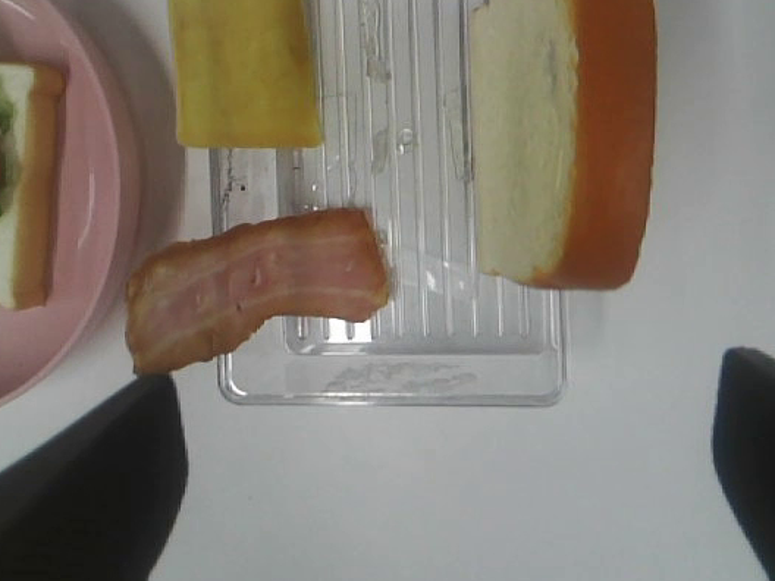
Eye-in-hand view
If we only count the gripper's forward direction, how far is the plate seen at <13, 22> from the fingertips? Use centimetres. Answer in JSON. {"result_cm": 24.9}
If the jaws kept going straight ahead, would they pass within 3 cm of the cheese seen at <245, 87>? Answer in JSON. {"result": false}
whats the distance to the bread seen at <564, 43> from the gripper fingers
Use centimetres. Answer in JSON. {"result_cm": 10.3}
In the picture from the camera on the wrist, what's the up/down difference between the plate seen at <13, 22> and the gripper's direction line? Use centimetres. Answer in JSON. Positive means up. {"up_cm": 3.7}
